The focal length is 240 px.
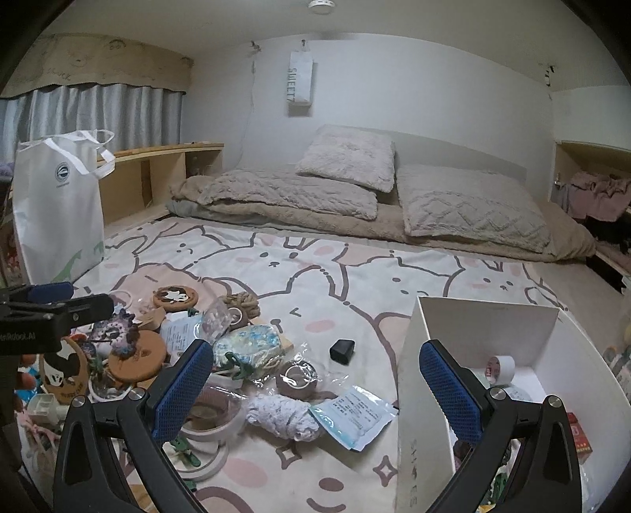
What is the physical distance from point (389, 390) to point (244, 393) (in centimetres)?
17.4

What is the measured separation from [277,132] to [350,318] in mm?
1084

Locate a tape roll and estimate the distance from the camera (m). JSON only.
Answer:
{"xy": [501, 367], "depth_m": 0.236}

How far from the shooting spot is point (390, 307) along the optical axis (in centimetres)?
43.3

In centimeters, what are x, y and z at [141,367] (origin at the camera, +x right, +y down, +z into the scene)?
(-22.2, 12.1, 22.9)

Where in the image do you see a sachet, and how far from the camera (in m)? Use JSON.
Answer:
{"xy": [355, 412], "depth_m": 0.221}

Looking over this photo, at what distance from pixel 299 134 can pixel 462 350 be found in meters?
1.163

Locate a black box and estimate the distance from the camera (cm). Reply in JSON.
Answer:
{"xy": [342, 351], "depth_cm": 31.0}

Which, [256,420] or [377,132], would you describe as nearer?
[256,420]

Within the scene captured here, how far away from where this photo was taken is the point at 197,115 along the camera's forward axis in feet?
3.584

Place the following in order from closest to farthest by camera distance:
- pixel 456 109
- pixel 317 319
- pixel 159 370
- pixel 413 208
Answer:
1. pixel 159 370
2. pixel 317 319
3. pixel 413 208
4. pixel 456 109

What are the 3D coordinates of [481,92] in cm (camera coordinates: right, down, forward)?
(83.5, -91.0, 76.9)

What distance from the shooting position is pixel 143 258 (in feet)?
1.783

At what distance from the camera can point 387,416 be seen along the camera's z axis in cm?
22.8

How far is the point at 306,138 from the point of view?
1.084 m

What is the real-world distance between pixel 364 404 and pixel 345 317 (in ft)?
0.597

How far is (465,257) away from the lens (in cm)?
63.4

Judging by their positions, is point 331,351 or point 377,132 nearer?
point 331,351

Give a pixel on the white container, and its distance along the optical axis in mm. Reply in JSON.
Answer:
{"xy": [489, 327], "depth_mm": 261}

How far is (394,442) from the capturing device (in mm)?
201

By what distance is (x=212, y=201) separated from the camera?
81.9 centimetres

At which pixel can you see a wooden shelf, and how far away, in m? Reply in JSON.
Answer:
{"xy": [157, 177], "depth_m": 0.934}
